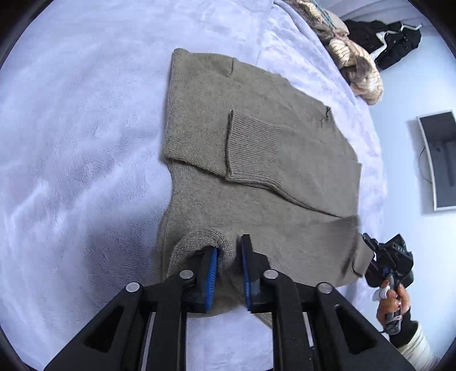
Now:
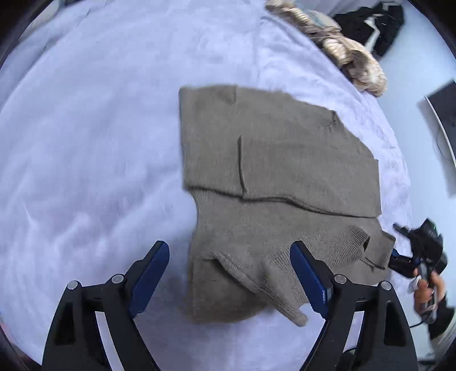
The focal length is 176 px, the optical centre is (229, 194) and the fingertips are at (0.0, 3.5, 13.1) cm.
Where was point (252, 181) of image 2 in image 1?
[238, 161]
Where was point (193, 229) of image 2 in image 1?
[165, 207]
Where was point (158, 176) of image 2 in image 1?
[133, 142]
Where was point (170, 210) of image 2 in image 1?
[141, 183]
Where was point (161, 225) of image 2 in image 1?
[130, 200]
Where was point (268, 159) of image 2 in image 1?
[258, 140]
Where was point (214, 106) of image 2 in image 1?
[208, 75]
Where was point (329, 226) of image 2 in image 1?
[309, 222]
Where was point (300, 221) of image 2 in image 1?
[281, 212]
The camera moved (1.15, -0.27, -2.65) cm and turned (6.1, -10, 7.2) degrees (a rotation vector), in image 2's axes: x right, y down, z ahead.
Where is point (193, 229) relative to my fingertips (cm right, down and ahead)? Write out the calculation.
In image 1: (165, 207)
Lens distortion: small
Corrected for the turn = (165, 207) rotated by (-6.1, 10, -7.2) degrees = (200, 231)
Disparity in x = 200 - 193 = 7 px, too small to triangulate
Estimated depth ≈ 18.7 cm
Right of the camera = (x - centre x) · depth / focal length = (193 - 229) · 18.7 / 176 = -3.8 cm
Down from the camera = (y - centre y) · depth / focal length = (229 - 194) · 18.7 / 176 = 3.7 cm
Offset = (right, down, depth) - fingertips = (-3.8, 3.7, 18.7) - (0.0, 3.5, 13.1) = (-3.8, 0.2, 5.6) cm
Would the fingertips close on that exact spot? no
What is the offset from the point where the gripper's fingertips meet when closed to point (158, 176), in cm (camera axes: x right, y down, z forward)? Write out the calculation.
In image 1: (133, 142)
Lens distortion: too large to triangulate
Estimated depth ≈ 18.9 cm
Right of the camera ≈ -8.1 cm
Down from the camera ≈ -2.0 cm
Offset = (right, down, depth) - fingertips = (-8.1, -2.0, 18.9) - (0.0, 3.5, 13.1) = (-8.1, -5.5, 5.8) cm
Would the fingertips close on that exact spot? no
